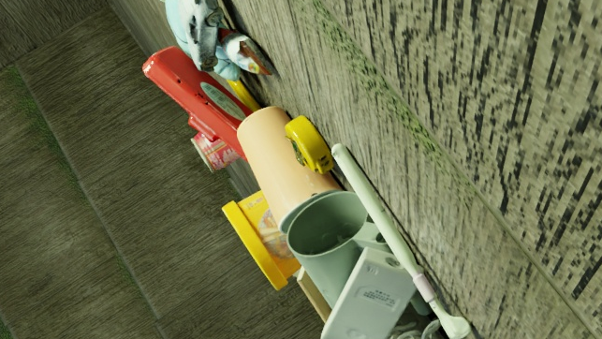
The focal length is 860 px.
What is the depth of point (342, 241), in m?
0.760
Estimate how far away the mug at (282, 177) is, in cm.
90.3
